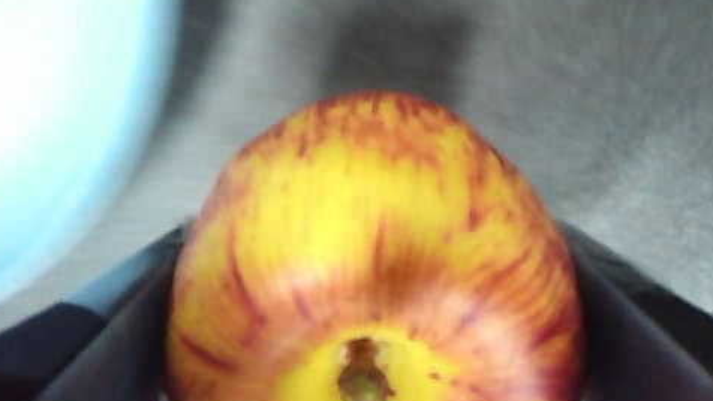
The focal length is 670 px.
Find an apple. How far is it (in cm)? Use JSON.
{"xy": [375, 268], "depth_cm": 8.5}
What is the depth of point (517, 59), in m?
0.163
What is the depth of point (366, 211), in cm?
8.8
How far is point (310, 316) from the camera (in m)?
0.086
